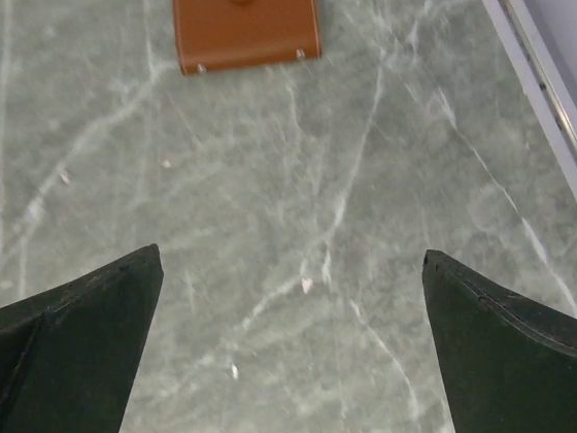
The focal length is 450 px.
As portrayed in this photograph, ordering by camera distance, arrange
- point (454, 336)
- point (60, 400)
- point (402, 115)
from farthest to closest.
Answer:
point (402, 115) → point (454, 336) → point (60, 400)

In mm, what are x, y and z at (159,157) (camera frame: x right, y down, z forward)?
(-95, -44, 332)

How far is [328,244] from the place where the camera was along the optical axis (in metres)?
0.311

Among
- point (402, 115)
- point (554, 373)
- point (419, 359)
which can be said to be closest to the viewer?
point (554, 373)

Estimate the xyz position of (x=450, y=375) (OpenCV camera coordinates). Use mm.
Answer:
(44, 43, 119)

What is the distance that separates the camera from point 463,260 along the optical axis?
302 mm

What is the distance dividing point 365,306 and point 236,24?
220mm

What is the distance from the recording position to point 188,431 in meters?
0.300

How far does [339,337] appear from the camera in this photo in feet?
0.988

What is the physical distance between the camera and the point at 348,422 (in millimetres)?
292

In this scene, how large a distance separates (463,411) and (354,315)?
19.3 centimetres

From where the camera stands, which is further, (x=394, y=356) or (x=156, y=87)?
(x=156, y=87)

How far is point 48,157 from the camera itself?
0.339 m

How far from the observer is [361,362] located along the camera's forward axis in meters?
0.297

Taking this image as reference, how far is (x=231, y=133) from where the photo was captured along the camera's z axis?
33.0 centimetres

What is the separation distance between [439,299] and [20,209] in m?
0.318

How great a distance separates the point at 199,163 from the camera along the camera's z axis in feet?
1.077

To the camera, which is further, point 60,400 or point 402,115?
point 402,115

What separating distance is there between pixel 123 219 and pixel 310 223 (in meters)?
0.135

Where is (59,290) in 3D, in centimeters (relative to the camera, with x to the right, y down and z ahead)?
(-5.5, 1.7, 10.9)

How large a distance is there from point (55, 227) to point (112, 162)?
0.204ft
